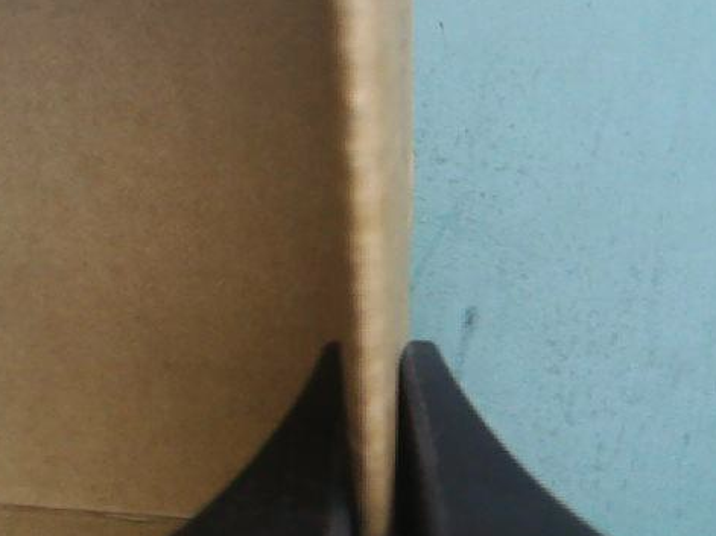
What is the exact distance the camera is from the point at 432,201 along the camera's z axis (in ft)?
1.16

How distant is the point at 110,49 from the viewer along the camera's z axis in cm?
15.3

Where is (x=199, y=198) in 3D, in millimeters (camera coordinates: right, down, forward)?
(-34, -15, 162)

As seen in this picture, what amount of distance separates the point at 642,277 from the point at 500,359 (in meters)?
0.08

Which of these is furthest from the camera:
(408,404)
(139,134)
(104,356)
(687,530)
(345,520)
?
(687,530)

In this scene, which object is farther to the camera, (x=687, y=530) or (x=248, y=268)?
(x=687, y=530)

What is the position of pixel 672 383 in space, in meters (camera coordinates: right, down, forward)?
(0.145, 0.053, 0.352)

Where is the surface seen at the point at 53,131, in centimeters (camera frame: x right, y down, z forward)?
(-6.5, -2.9, 16.0)

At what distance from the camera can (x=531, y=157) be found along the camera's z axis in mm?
358

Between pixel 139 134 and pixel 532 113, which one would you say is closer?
pixel 139 134

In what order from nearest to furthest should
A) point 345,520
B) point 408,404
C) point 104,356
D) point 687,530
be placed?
point 345,520
point 408,404
point 104,356
point 687,530

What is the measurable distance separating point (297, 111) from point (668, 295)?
26.0 centimetres

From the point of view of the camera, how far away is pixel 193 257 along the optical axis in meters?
0.17

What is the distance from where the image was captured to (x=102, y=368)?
18.0 centimetres

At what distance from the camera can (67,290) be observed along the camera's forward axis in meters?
0.17

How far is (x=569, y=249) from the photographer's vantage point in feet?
1.17

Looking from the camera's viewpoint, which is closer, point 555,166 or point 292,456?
point 292,456

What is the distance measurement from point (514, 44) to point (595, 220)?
9.5 cm

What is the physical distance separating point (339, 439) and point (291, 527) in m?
0.02

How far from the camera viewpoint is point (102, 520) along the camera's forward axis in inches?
7.67

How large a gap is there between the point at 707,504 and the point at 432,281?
15.7 centimetres

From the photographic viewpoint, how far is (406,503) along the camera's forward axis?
9.3 cm
